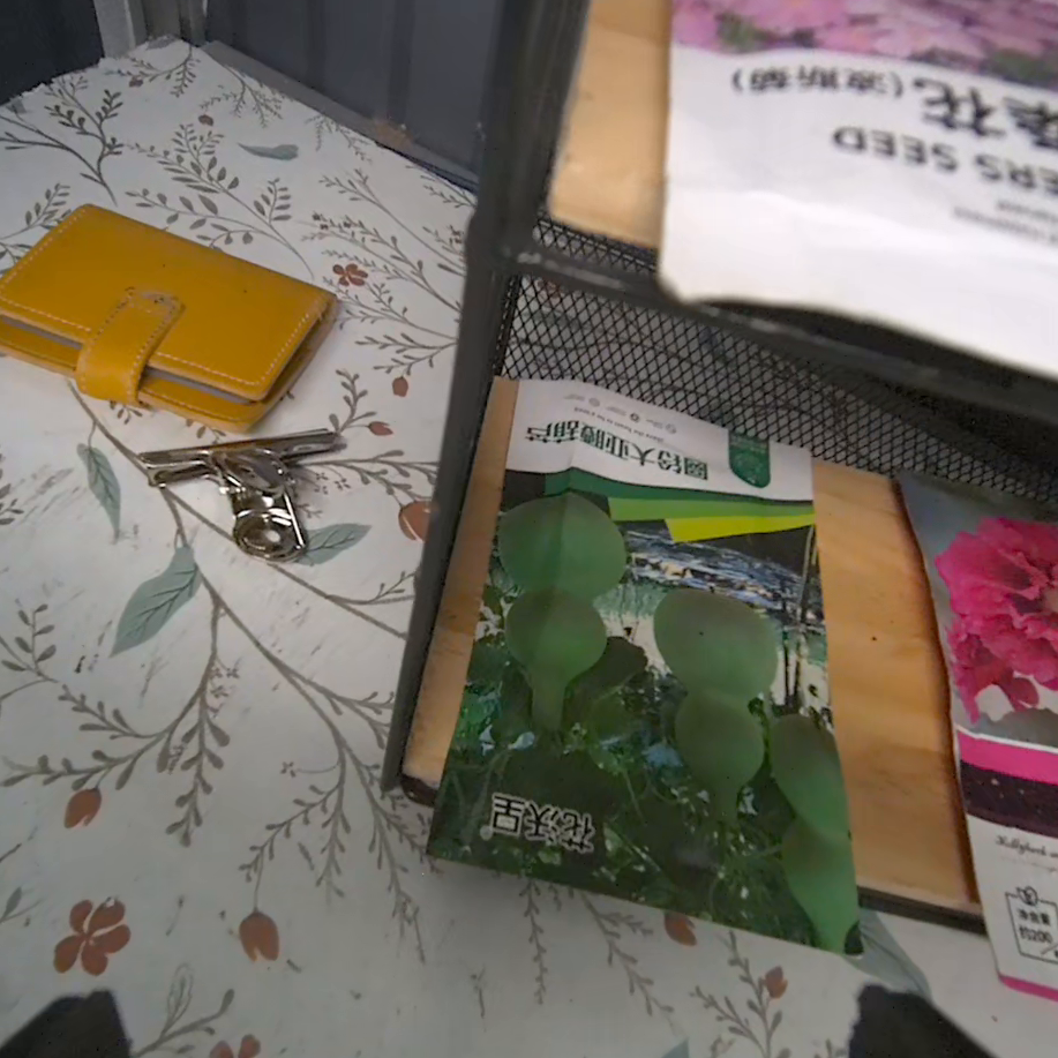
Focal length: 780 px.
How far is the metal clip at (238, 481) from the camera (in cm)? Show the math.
True span ≈ 3.9 cm
Edges: (233, 441), (247, 553)
Span in pixels = √((247 − 233)² + (553 − 441)²) = 113 px
Depth = focal length × true span ÷ span in pixels = 780 × 3.9 ÷ 113 = 26.9 cm
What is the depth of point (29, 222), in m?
0.32
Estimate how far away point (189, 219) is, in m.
0.34
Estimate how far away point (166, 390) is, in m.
0.27
